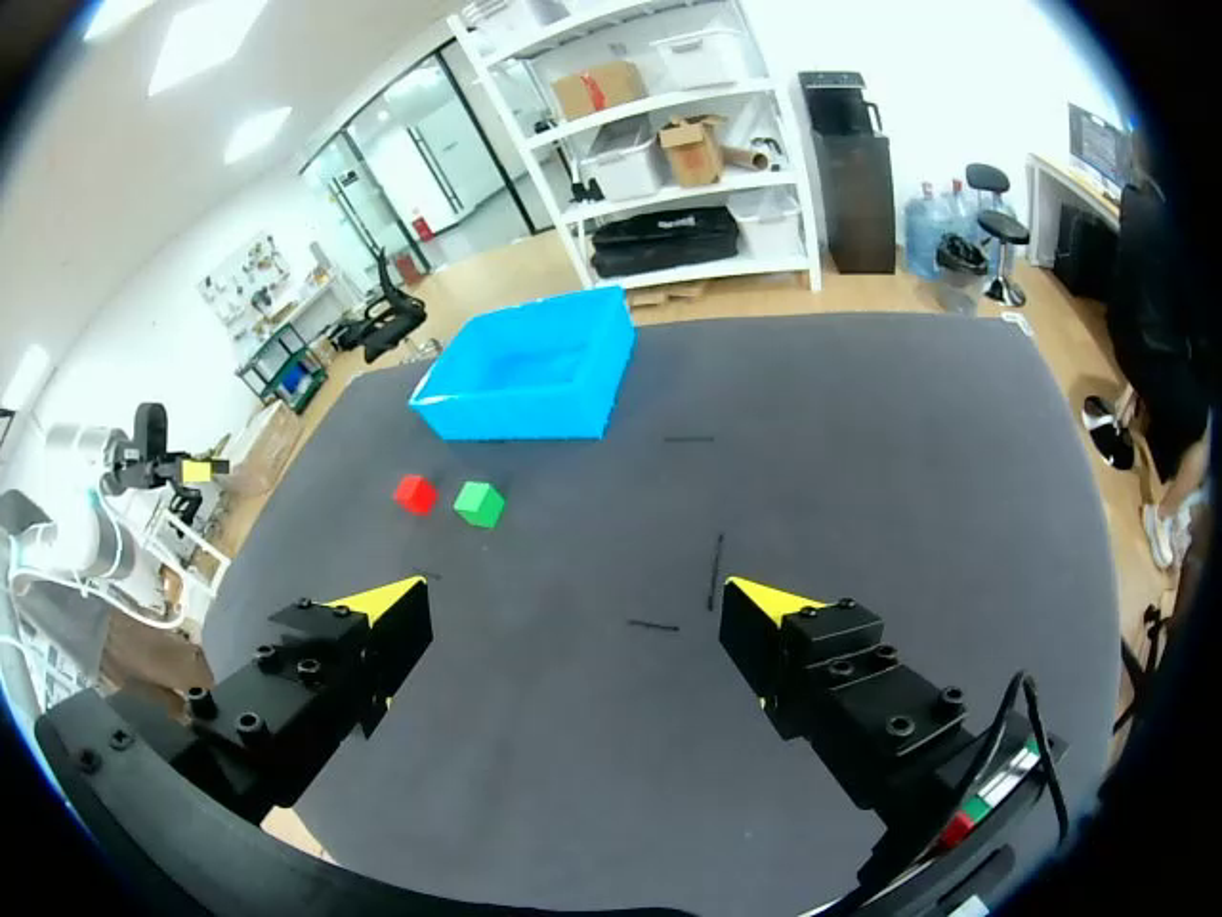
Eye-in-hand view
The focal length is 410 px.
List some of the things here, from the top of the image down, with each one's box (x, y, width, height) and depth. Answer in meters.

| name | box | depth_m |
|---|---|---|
| cardboard box | [659, 115, 65, 72] | 1.188 |
| clear plastic storage box | [582, 115, 86, 86] | 1.276 |
| white metal shelf | [563, 166, 233, 59] | 1.261 |
| clear plastic storage box | [727, 187, 79, 71] | 1.373 |
| black fabric bag | [592, 206, 147, 71] | 1.724 |
| white metal shelf | [596, 254, 215, 34] | 1.578 |
| blue plastic bin | [409, 287, 227, 154] | 0.496 |
| cardboard box | [220, 401, 82, 94] | 2.321 |
| red cube | [393, 476, 44, 40] | 0.400 |
| green cube | [454, 481, 50, 48] | 0.353 |

